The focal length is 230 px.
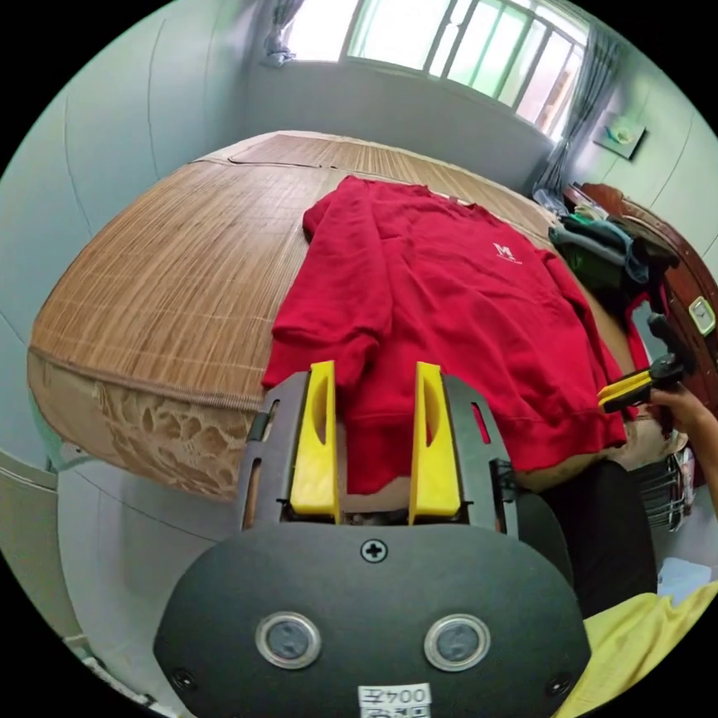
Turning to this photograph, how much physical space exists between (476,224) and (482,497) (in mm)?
669

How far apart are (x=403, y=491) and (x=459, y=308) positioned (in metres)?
0.240

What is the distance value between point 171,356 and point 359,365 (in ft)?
0.660

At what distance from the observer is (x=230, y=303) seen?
256 mm

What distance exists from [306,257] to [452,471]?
0.307 meters

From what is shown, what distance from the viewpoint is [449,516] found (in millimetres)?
57

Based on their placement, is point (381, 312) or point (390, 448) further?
point (381, 312)

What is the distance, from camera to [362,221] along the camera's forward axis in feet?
1.065

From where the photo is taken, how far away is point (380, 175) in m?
0.600

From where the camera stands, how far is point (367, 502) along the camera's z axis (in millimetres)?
171

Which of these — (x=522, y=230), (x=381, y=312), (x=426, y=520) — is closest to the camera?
(x=426, y=520)

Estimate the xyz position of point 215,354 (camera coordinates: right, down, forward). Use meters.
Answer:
(-0.148, -0.006, 0.217)

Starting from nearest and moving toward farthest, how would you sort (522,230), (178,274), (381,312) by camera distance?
(381,312) → (178,274) → (522,230)

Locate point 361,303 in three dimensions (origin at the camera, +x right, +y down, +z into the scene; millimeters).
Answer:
(2, -58, 238)

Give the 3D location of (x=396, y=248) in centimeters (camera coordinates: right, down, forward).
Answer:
(5.6, -17.1, 33.7)

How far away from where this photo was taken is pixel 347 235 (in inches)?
12.33

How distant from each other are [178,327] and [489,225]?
738 mm

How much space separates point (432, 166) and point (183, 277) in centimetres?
116.6

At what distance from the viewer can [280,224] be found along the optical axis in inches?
14.18

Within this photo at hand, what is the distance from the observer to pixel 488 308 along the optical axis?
12.07 inches

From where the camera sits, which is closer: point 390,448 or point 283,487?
point 283,487

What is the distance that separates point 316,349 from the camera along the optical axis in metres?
0.215
